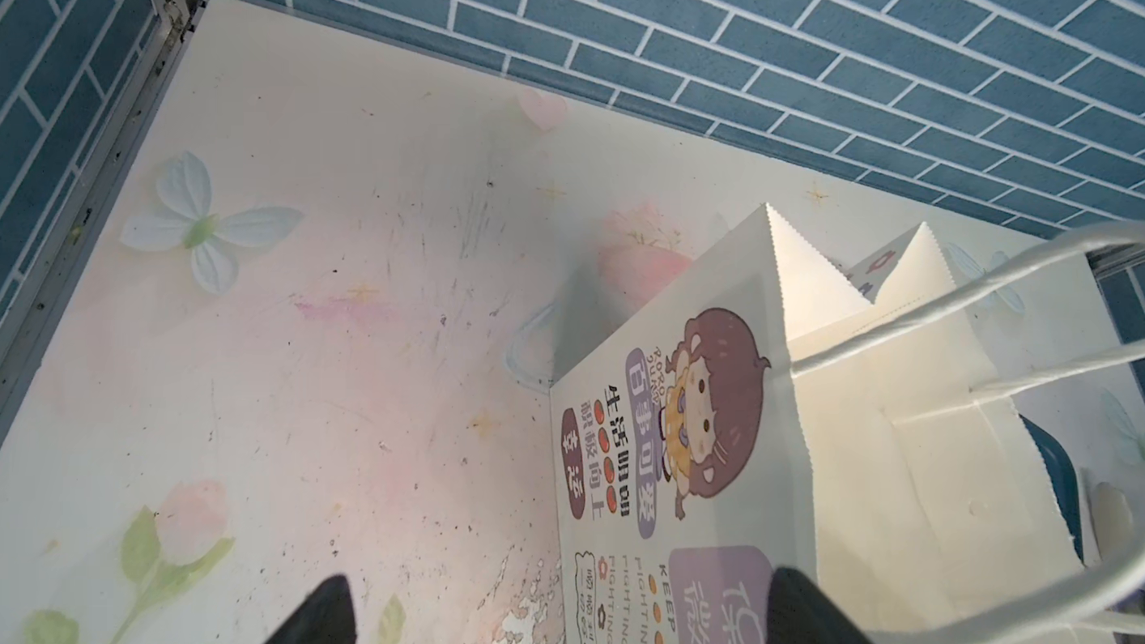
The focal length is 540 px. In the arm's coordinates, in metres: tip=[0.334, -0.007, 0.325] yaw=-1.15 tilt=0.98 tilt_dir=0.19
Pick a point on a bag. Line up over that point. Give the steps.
Bag: at (679, 510)
Where the gripper would land: (402, 589)
Error right in the picture ≈ 0.100 m
Error up in the picture ≈ 0.028 m
Picture right, in the arm's axes = (cos(yaw), sin(yaw)) = (cos(-1.15), sin(-1.15)) = (0.408, -0.913)
Picture up, in the arm's axes = (-sin(yaw), cos(yaw)) = (0.913, 0.408)
Move = error right × picture right + error up × picture up = 0.100 × (0.408, -0.913) + 0.028 × (0.913, 0.408) = (0.066, -0.080) m
Target = tip + move = (0.334, -0.007) + (0.066, -0.080) = (0.400, -0.087) m
Distance to move = √(0.066² + (-0.080)²) = 0.104 m
Lined up to begin with (within 0.02 m)? 0.104 ≥ 0.02, so no
